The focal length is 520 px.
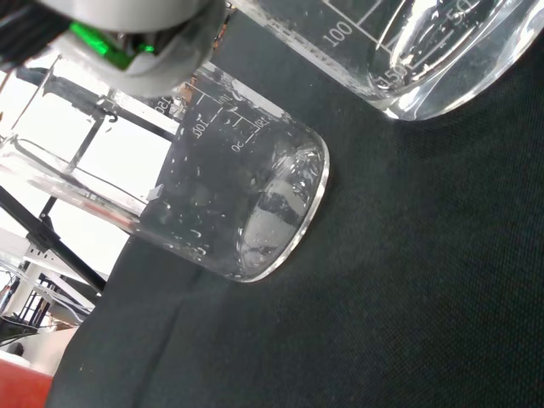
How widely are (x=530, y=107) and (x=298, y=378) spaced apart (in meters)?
0.084

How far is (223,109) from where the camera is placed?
0.547 feet

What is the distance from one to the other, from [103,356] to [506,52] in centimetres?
28.5

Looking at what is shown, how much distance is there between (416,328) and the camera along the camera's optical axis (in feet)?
0.349

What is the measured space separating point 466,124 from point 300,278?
6.5cm

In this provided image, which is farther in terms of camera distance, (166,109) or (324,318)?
(166,109)

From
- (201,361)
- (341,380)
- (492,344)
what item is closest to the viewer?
(492,344)

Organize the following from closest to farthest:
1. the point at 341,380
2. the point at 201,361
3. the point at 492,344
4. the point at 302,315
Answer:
the point at 492,344 < the point at 341,380 < the point at 302,315 < the point at 201,361

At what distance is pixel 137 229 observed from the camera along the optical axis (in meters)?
0.166

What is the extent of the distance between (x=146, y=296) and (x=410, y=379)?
228mm

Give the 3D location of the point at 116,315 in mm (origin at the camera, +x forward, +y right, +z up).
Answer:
(346, -105, -74)

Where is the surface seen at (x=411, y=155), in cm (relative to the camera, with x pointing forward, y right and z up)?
(13.9, 3.7, 1.3)

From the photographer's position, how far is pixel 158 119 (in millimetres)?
157

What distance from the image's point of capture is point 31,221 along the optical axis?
22.66 inches

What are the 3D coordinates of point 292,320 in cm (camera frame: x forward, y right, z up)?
(15.0, 0.5, -3.3)

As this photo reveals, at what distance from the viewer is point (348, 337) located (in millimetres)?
124

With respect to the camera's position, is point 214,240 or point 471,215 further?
point 214,240

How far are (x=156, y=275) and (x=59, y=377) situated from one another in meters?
0.162

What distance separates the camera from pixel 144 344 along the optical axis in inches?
10.27

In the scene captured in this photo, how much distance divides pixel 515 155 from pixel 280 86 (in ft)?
0.621

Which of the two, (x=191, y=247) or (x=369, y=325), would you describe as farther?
(x=191, y=247)

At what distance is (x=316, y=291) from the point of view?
14.6 centimetres

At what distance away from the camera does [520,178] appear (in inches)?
4.04
